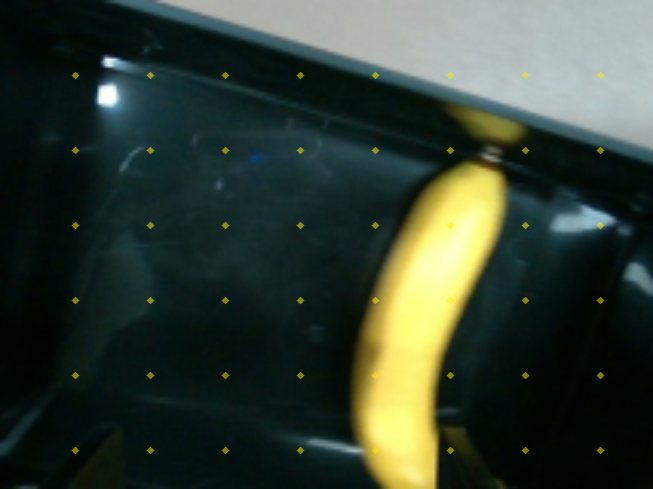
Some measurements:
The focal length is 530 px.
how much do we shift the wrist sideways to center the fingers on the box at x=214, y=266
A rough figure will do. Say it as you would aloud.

left by four centimetres

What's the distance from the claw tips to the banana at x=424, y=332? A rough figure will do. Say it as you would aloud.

ten centimetres

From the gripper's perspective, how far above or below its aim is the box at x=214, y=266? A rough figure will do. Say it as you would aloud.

up by five centimetres

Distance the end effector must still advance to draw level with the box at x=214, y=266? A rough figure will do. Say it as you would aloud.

eleven centimetres

